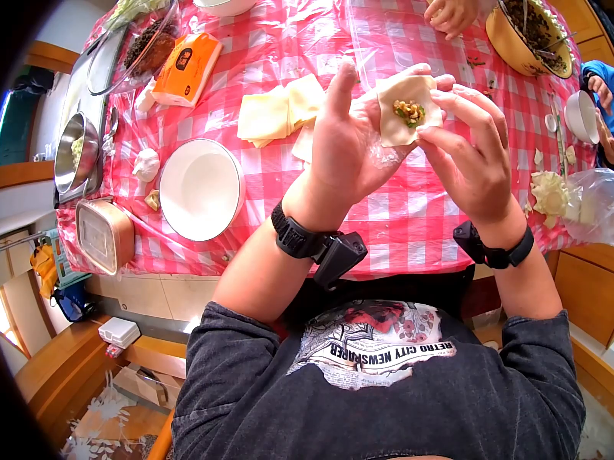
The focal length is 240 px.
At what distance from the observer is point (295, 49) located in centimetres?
27.7

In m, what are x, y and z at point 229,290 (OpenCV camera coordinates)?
(-0.102, 0.078, 0.289)

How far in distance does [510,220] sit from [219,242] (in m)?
0.40

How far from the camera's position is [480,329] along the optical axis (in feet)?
3.56

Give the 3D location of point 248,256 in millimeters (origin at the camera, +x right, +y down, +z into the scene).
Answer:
(-70, 31, 272)

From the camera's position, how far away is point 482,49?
0.24 metres

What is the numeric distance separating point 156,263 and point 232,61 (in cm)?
37.0

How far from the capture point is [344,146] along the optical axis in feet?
0.60

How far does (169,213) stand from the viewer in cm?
27.9

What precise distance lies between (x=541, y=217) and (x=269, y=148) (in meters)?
0.52

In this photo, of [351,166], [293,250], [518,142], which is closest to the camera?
[351,166]

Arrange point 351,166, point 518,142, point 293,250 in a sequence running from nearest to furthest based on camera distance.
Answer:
point 351,166
point 293,250
point 518,142

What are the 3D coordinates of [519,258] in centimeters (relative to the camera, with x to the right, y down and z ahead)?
(25.1, 3.6, 19.5)

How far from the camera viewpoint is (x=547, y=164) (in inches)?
10.61

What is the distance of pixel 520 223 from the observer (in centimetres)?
18.8

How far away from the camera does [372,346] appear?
273mm

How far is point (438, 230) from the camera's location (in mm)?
319

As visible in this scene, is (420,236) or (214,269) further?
(214,269)

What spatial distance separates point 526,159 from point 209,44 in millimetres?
580

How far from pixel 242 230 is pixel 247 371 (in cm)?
20.0

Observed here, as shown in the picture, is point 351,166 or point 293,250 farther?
point 293,250

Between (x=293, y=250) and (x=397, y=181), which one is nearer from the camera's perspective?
(x=293, y=250)

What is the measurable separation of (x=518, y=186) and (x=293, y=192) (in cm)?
38.8
